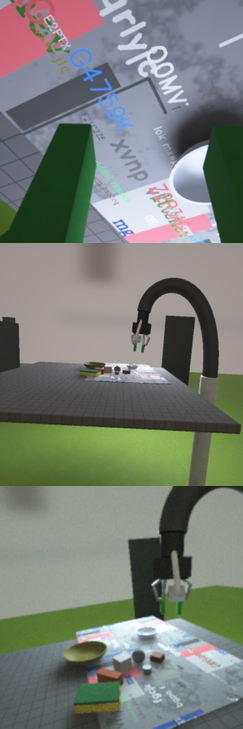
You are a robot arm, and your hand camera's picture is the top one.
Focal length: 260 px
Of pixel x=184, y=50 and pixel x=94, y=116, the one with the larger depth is pixel x=94, y=116.
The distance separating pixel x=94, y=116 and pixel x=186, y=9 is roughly 11.2 cm.
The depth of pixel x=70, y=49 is 19.3 cm.
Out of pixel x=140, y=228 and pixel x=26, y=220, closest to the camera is pixel x=26, y=220.
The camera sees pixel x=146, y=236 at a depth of 35.1 cm.
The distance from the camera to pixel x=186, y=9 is 17.7 cm.
